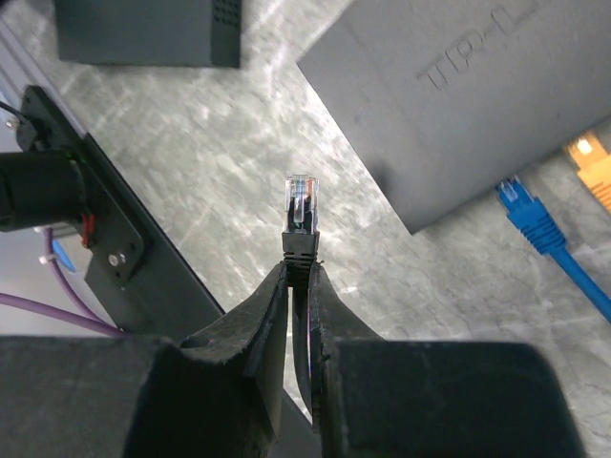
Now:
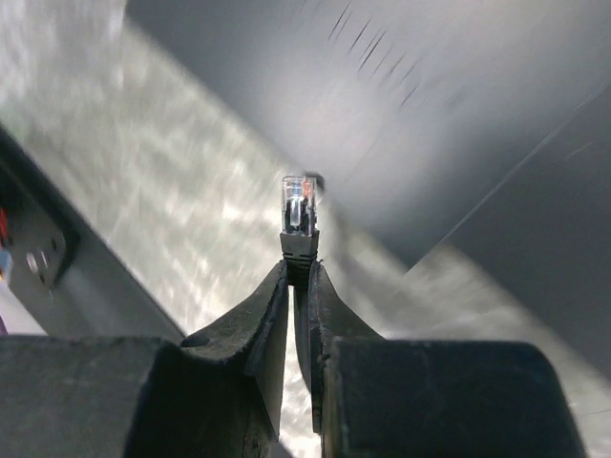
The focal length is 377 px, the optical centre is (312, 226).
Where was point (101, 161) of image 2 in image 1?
[181, 180]
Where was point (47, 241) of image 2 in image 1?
[126, 243]
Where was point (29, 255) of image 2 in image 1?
[110, 254]
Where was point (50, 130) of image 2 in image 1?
[139, 151]
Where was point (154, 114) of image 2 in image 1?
[231, 144]
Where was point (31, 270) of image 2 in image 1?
[112, 266]
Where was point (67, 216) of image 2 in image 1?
[144, 223]
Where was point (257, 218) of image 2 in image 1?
hidden
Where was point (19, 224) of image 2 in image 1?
[103, 228]
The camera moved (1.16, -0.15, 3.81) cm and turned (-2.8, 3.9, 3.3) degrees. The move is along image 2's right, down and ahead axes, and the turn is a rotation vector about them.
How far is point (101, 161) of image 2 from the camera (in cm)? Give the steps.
In image 1: (181, 180)
Lens distortion: small
With the camera's turn undone = (181, 180) rotated by (2.8, -3.9, -3.3) degrees = (147, 168)
Shift in x = 147 - 101 = 46 px
Pixels from centre = 147 - 312 = -165 px
Depth = (focal length · move right - pixels from centre · move ahead) / shift = (377 · 1.16 - (-165) · 3.81) / 46 = (437.32 - (-628.65)) / 46 = 1065.97 / 46 = 23.2 cm
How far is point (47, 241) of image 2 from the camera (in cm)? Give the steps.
In image 1: (126, 243)
Lens distortion: small
With the camera's turn undone = (126, 243) rotated by (2.8, -3.9, -3.3) degrees = (94, 237)
Shift in x = 94 - 47 = 47 px
Pixels from centre = 94 - 312 = -218 px
Depth = (focal length · move right - pixels from centre · move ahead) / shift = (377 · 1.16 - (-218) · 3.81) / 47 = (437.32 - (-830.58)) / 47 = 1267.9 / 47 = 27.0 cm
